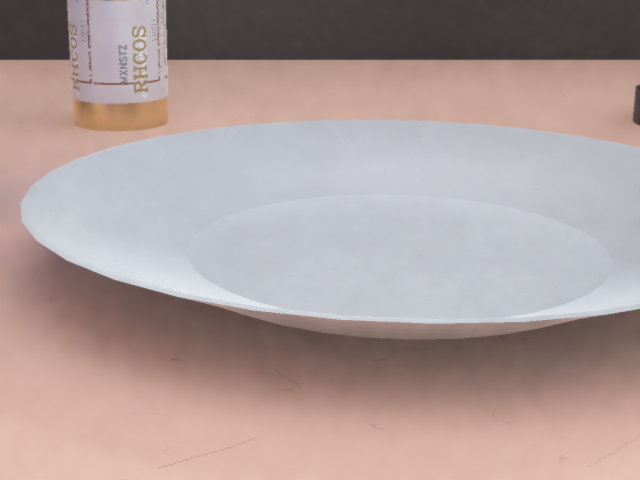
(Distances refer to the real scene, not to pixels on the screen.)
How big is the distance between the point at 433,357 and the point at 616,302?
6.0 cm

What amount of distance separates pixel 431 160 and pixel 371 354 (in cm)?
19.0

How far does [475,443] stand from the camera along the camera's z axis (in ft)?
0.906

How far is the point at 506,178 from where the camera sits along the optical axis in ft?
1.594

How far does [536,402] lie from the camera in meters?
0.299

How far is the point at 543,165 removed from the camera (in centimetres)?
48.7

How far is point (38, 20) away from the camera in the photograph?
85.9 centimetres

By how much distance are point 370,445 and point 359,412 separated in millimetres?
18

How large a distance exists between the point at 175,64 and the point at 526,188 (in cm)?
43.5

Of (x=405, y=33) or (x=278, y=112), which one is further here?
(x=405, y=33)

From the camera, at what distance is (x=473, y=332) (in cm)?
32.3

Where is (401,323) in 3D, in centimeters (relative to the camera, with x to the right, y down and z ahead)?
(2.0, 2.1, 28.7)

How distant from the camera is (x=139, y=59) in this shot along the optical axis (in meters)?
0.612

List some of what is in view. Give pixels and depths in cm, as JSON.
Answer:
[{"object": "plate", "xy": [360, 224], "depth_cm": 43.9}]

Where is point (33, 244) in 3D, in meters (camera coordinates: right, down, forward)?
(-0.105, 0.002, 0.424)

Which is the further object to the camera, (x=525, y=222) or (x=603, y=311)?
(x=525, y=222)

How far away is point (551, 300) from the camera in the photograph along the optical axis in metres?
0.361

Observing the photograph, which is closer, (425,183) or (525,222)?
(525,222)
